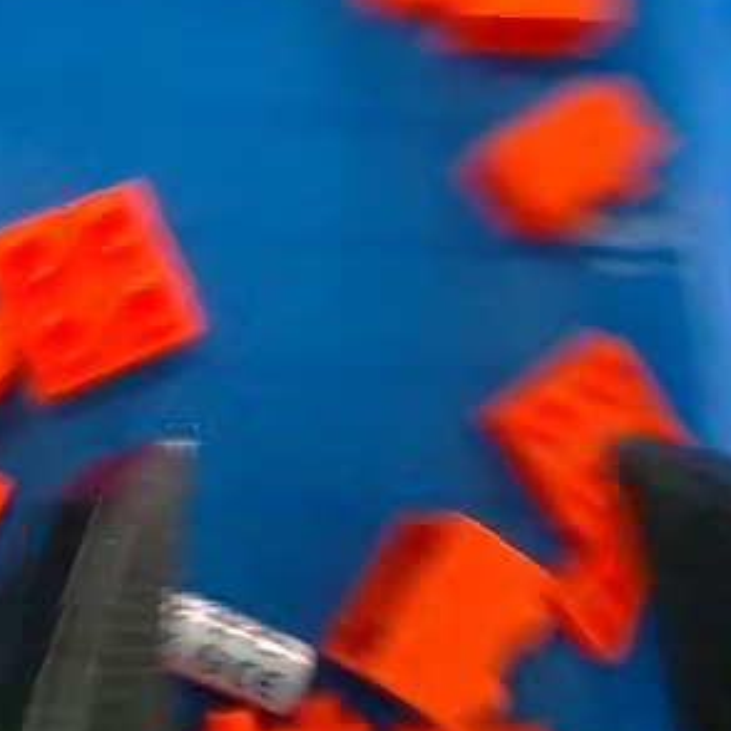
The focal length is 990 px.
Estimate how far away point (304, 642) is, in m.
0.165
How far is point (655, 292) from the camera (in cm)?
18.9
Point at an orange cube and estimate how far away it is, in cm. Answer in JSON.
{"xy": [446, 605], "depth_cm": 15.2}
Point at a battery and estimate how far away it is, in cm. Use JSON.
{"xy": [215, 642], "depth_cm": 15.6}
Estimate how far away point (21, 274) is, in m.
0.161
